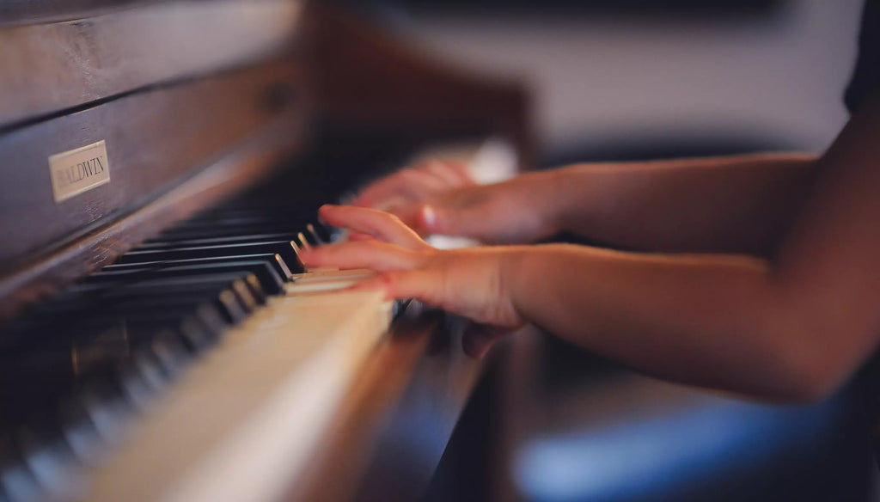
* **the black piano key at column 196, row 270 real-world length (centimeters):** 9
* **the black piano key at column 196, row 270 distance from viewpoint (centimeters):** 57
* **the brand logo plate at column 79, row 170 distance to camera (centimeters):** 60
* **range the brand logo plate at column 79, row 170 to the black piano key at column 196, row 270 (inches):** 3
